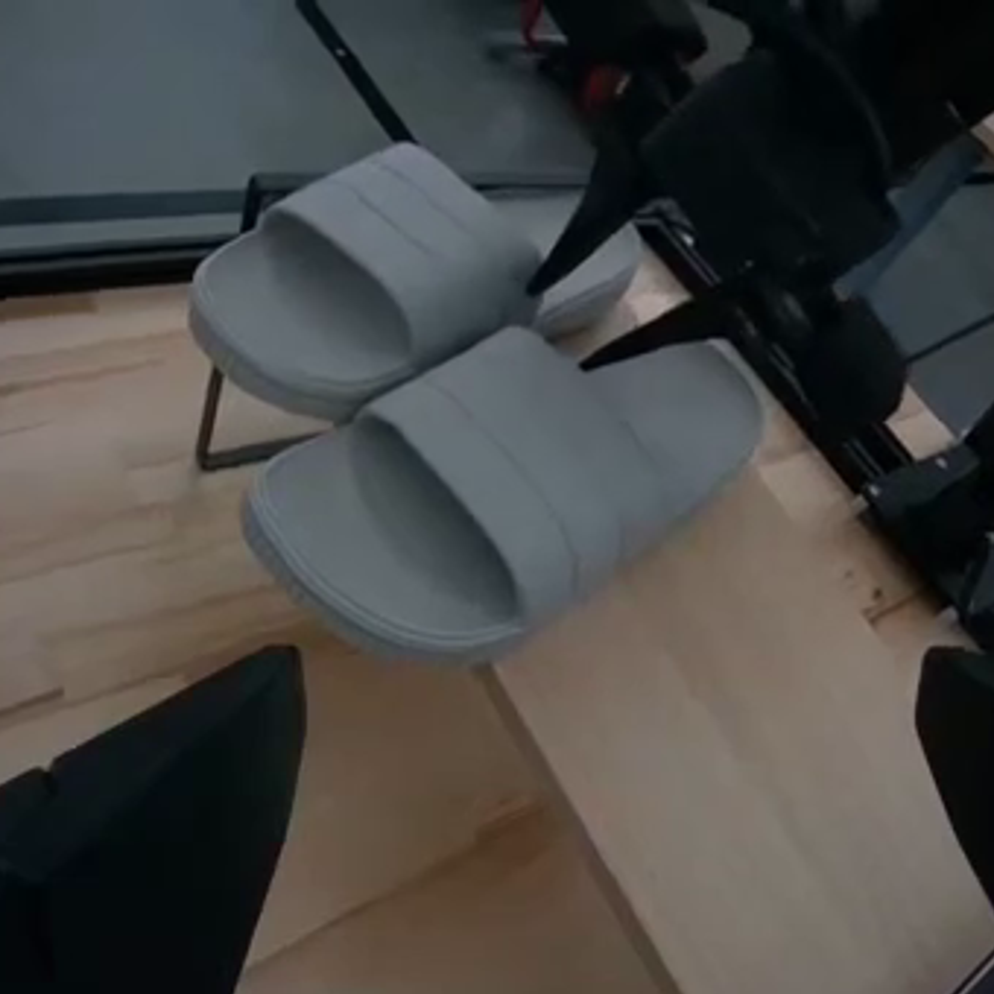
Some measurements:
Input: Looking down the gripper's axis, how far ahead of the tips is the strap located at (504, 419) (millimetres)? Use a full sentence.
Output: The strap located at (504, 419) lies ahead of the gripper tips, along the gripper axis, by 237 mm.
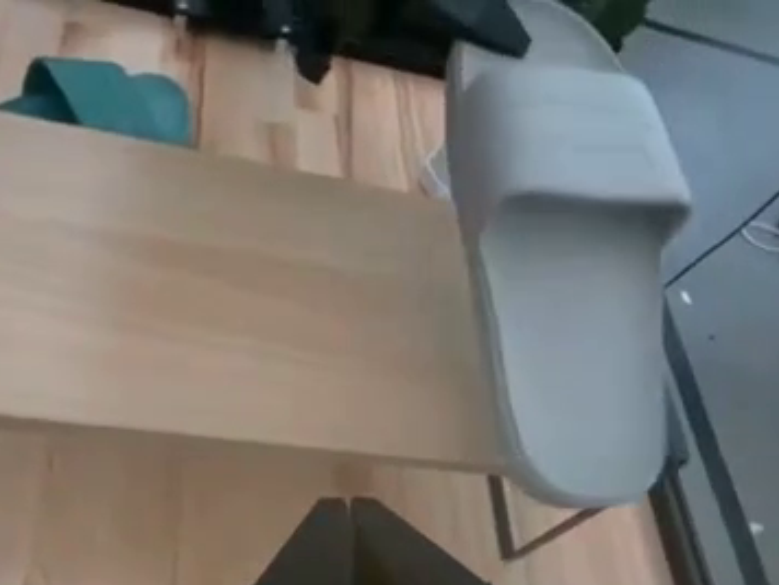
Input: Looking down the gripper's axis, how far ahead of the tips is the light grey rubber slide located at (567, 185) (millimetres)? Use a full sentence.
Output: The light grey rubber slide located at (567, 185) lies ahead of the gripper tips, along the gripper axis, by 232 mm.
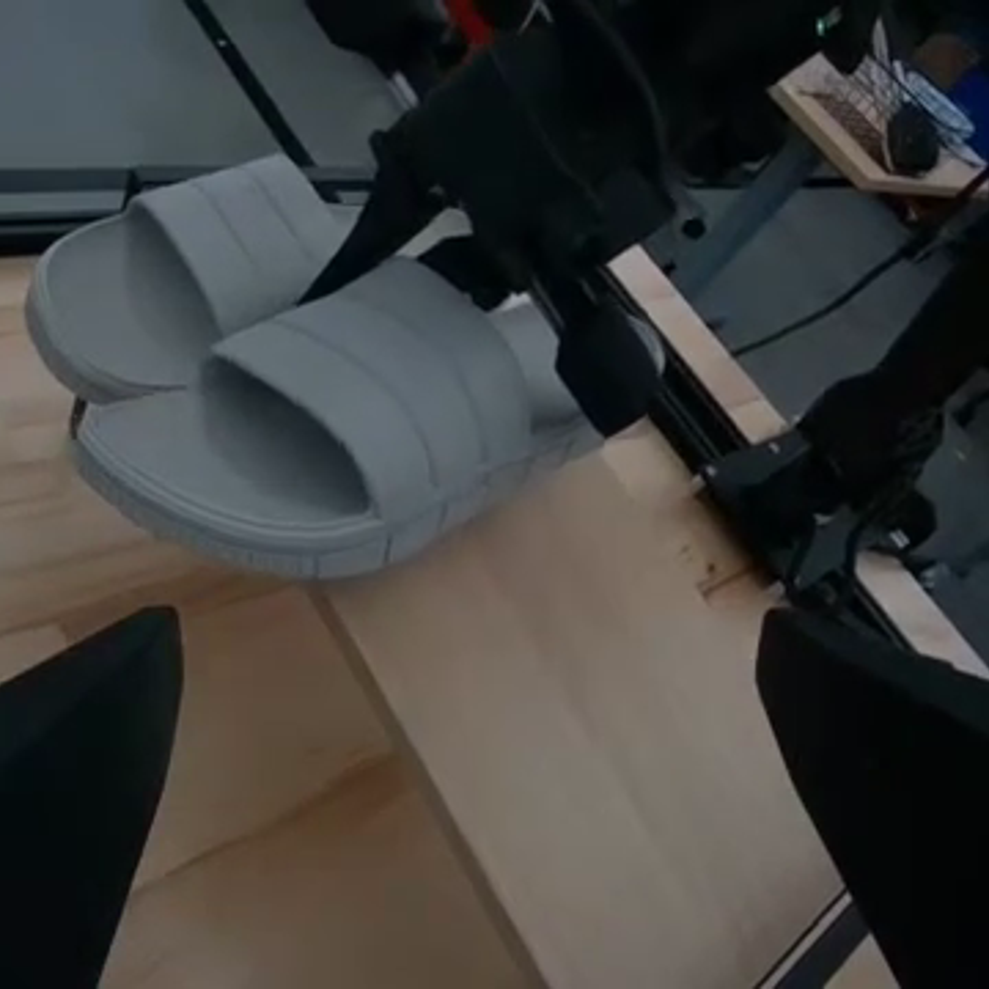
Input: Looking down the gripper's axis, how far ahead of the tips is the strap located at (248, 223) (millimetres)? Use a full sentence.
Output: The strap located at (248, 223) lies ahead of the gripper tips, along the gripper axis, by 294 mm.
